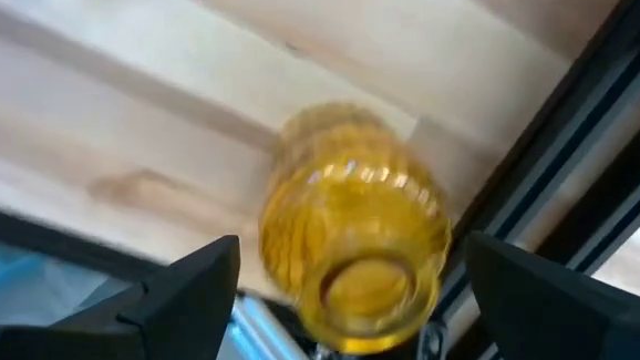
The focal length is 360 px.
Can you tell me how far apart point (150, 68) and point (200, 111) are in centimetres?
2.7

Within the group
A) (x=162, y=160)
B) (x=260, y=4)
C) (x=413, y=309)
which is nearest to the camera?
(x=413, y=309)

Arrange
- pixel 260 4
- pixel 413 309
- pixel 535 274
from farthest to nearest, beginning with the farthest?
pixel 260 4, pixel 413 309, pixel 535 274

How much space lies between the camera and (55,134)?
0.540ft

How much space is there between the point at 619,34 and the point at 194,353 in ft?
0.651

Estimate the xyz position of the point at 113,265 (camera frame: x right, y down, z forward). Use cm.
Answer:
(-11.4, 4.7, 19.6)

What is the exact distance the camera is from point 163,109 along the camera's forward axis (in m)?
0.163

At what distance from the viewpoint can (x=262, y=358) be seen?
0.185 m

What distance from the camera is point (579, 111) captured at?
6.20 inches

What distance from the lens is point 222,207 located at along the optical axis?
0.609 feet

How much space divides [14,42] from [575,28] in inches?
9.45

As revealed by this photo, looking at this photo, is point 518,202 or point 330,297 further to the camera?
point 518,202

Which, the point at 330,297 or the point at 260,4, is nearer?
the point at 330,297

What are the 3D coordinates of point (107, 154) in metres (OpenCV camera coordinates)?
(-0.101, -0.012, 0.170)

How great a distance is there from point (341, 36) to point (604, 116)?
121 millimetres

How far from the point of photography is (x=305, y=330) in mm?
211

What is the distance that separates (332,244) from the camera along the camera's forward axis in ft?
0.289

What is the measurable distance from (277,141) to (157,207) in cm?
7.2

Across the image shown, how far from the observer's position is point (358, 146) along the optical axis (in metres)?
0.113

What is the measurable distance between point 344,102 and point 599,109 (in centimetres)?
11.2

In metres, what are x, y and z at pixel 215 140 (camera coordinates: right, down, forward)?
(-0.049, -0.019, 0.170)

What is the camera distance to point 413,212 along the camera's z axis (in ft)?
0.325

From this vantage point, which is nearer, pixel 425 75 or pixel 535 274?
pixel 535 274
